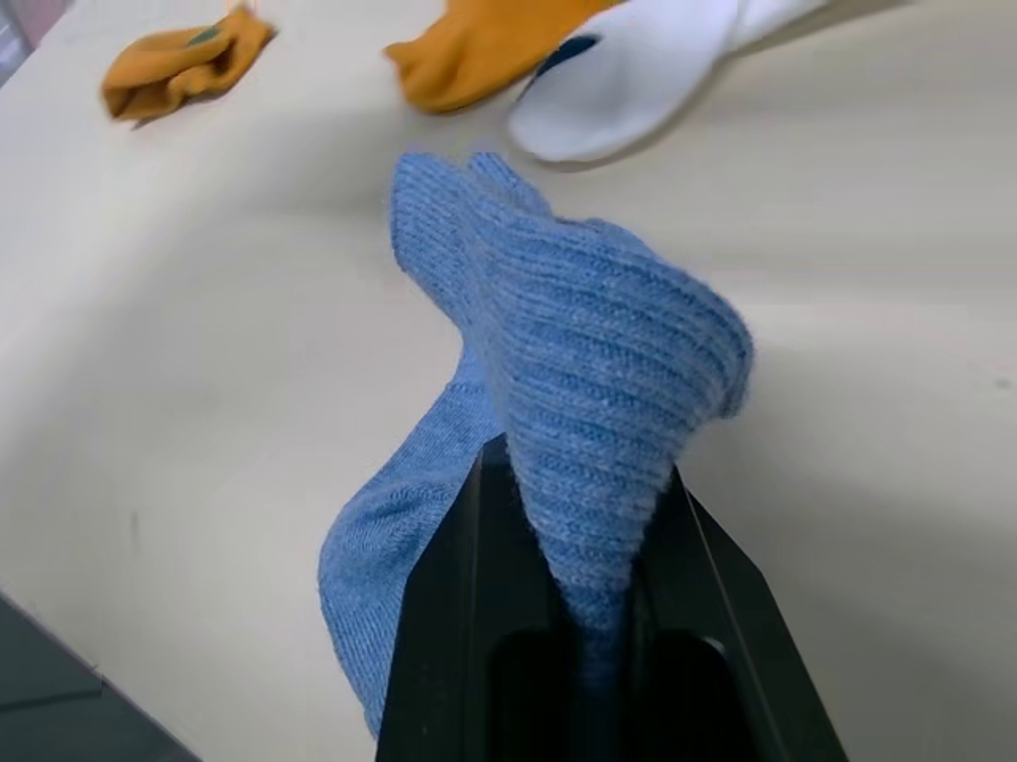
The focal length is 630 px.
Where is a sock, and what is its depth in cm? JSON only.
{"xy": [485, 43], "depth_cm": 28.1}
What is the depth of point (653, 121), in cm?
21.3
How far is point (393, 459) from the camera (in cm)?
12.8
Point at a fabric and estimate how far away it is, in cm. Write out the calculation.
Location: (170, 67)
Endpoints: (102, 96), (272, 30)
Apparent size = sqrt((272 - 102)**2 + (96 - 30)**2) = 182 px
Real size ~ 12.1 cm
Distance = focal length * real size / apparent size = 630 * 12.1 / 182 = 41.9 cm
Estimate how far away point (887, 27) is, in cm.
20.6
